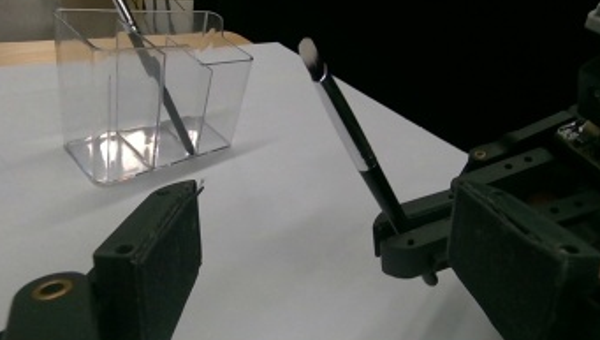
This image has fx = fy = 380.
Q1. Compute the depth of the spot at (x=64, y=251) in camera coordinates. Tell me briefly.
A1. About 8.5in.

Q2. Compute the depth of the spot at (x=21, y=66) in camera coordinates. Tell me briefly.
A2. About 14.0in.

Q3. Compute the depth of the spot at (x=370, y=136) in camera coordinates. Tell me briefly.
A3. About 18.0in.

